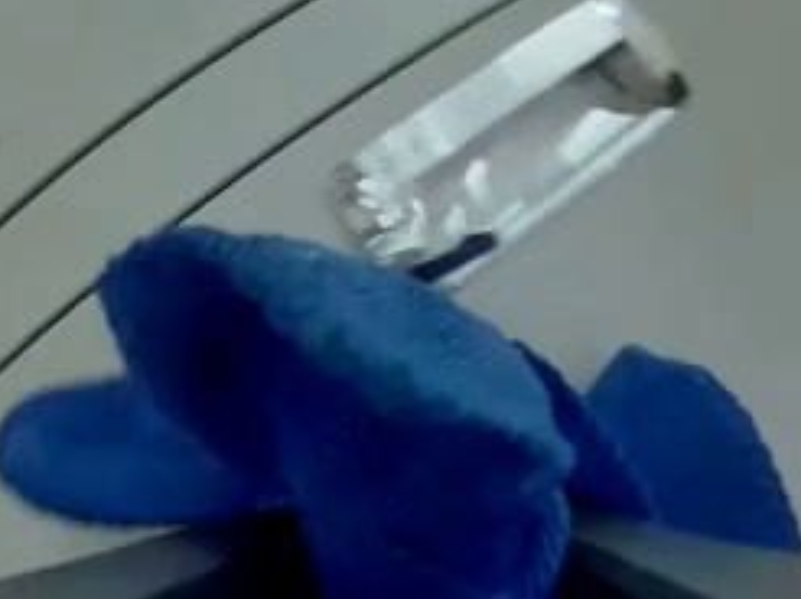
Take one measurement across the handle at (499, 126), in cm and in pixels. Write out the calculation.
Real size ~ 4.3 cm
Edge pixels: (465, 79), (558, 209)
Size in pixels = sqrt((558 - 465)**2 + (209 - 79)**2) = 160 px
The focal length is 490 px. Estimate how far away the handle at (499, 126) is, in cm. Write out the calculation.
Depth = focal length * real size / size in pixels = 490 * 4.3 / 160 = 13.2 cm
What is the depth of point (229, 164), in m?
0.12
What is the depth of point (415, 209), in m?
0.12
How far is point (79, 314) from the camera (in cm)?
11.4
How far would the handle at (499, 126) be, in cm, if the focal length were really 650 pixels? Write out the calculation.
Depth = focal length * real size / size in pixels = 650 * 4.3 / 160 = 17.5 cm
